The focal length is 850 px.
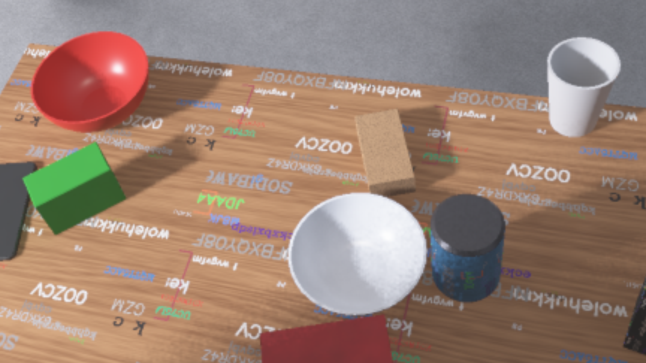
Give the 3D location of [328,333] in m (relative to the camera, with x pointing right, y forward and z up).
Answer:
(0.005, 0.883, -0.156)

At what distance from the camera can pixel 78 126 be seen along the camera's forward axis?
3.510ft

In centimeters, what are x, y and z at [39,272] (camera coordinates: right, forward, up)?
(-34.4, 102.2, -11.1)

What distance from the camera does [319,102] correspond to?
1.119 m

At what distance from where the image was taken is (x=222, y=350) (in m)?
0.939

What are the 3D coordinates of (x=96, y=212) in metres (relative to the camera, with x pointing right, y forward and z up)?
(-0.284, 1.056, -0.039)

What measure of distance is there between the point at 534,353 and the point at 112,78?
0.667 meters

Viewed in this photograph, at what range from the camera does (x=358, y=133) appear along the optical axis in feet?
3.443

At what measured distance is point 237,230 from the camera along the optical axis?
102.3cm

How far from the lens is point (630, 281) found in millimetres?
930

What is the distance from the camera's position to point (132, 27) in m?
2.191

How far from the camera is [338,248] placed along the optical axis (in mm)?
987

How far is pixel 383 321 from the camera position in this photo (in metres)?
0.883
